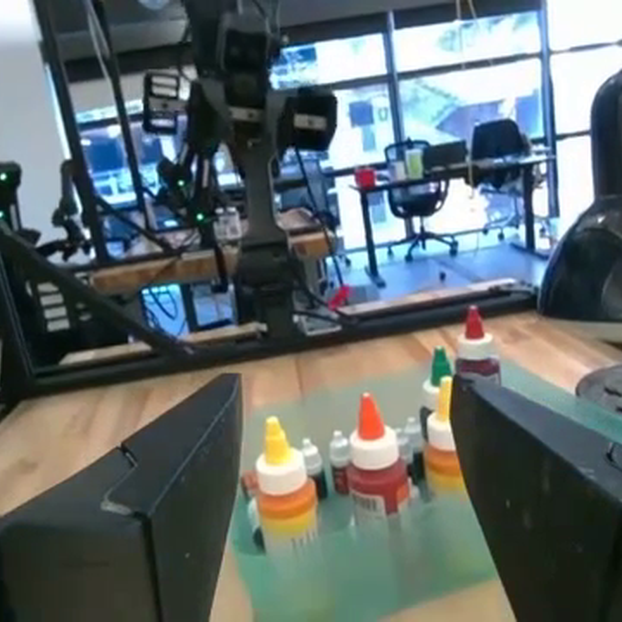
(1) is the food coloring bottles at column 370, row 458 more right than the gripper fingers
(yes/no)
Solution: yes
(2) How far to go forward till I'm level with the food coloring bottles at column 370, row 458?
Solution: 0.169 meters
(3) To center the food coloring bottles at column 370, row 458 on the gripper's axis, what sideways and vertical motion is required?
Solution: 0.025 meters to the right / 0.133 meters down
